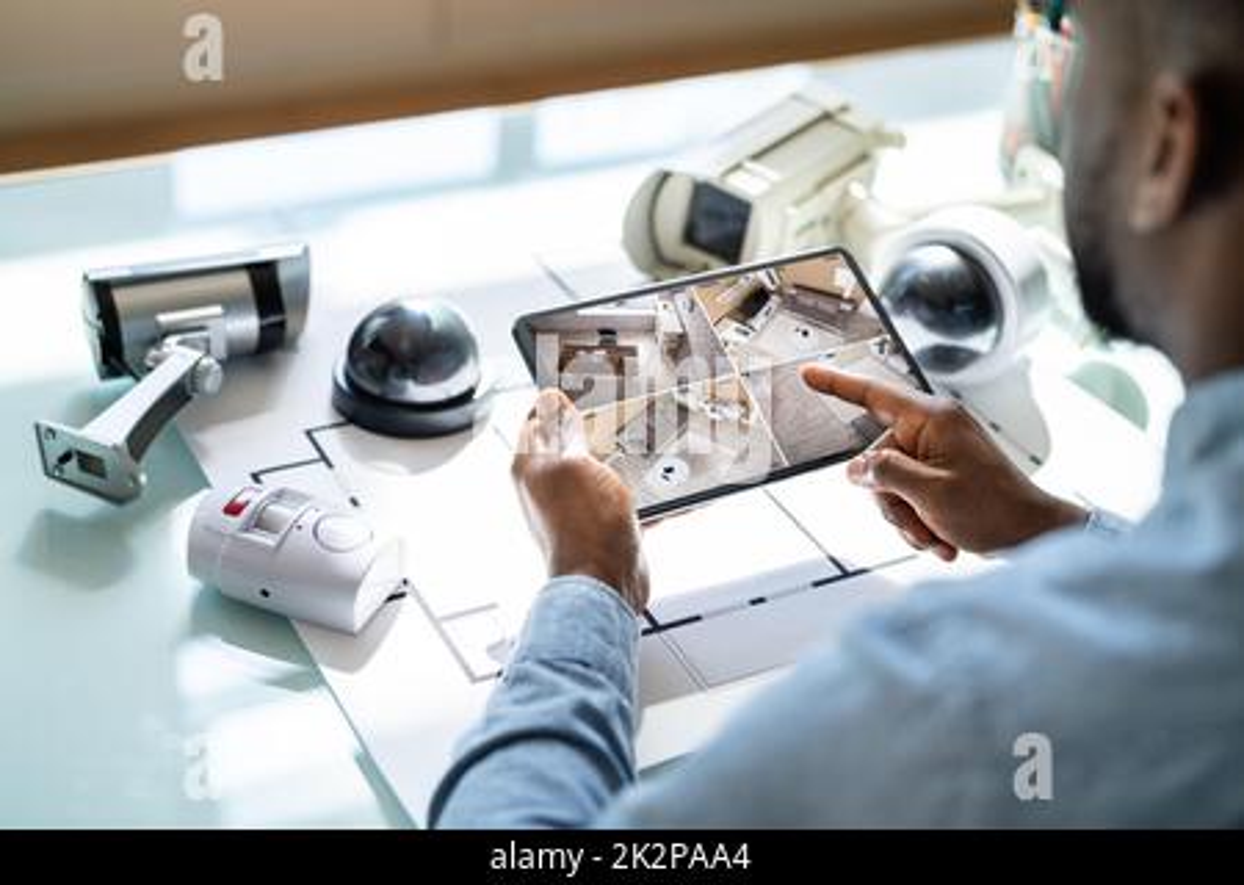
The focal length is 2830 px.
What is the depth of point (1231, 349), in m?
1.334
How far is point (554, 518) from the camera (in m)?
1.657
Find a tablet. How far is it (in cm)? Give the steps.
Pixel: (720, 371)
Edge pixels: (537, 383), (908, 355)
Apparent span = √((908 - 537)² + (383 - 355)²) = 372 px
True span ≈ 22.9 cm
Depth = focal length · true span / apparent span = 2830 · 22.9 / 372 = 174.2 cm
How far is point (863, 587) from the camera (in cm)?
172.4
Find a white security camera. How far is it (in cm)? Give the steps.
Pixel: (756, 189)
Edge pixels: (628, 253), (880, 125)
Apparent span = √((880 - 628)² + (253 - 125)²) = 283 px
True span ≈ 19.8 cm
Depth = focal length · true span / apparent span = 2830 · 19.8 / 283 = 198.0 cm
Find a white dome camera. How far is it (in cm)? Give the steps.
Pixel: (963, 291)
Edge pixels: (938, 211), (991, 377)
Apparent span = √((991 - 938)² + (377 - 211)²) = 174 px
True span ≈ 11.6 cm
Depth = focal length · true span / apparent span = 2830 · 11.6 / 174 = 188.7 cm
